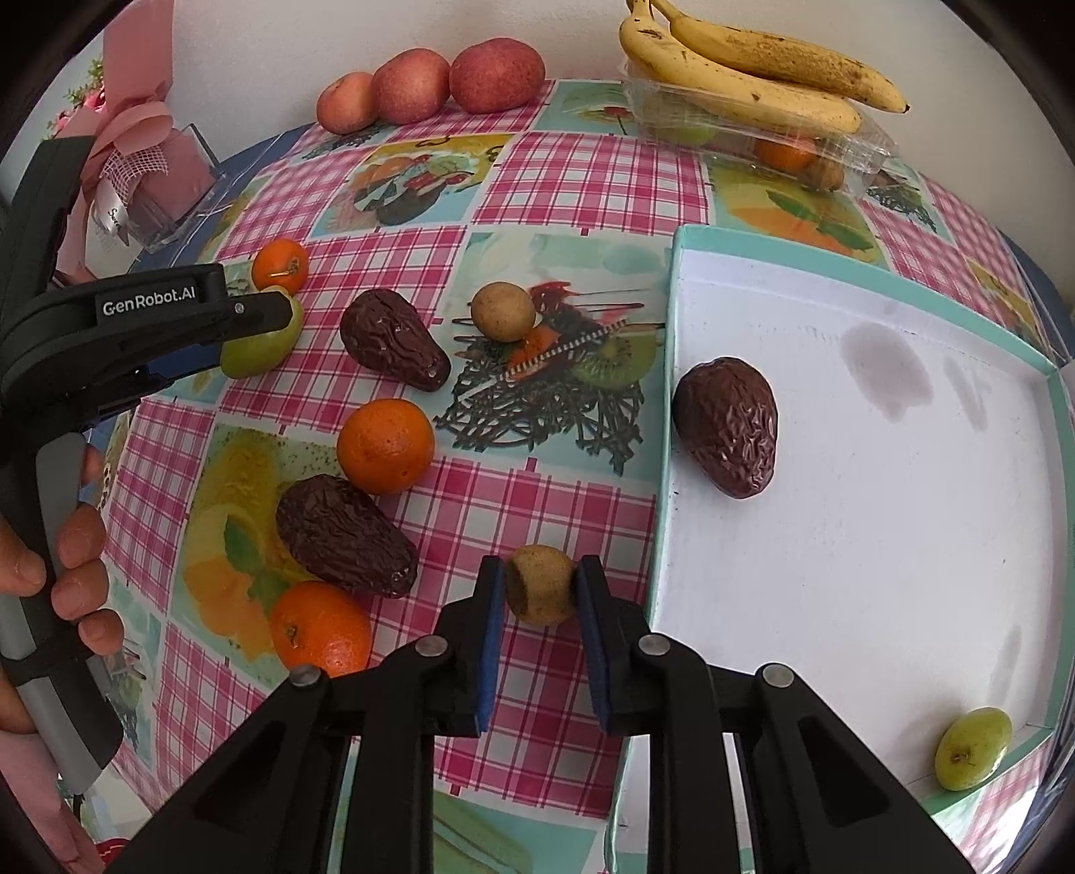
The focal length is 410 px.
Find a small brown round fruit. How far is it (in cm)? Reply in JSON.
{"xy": [541, 596], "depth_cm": 11.5}
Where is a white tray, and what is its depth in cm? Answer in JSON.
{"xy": [840, 538], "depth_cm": 12.0}
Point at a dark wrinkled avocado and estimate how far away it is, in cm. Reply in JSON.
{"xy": [729, 427], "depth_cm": 11.3}
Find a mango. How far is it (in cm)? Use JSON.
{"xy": [259, 353], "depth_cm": 16.3}
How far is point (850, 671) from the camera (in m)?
0.105
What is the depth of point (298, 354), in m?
0.184
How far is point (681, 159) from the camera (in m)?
0.196
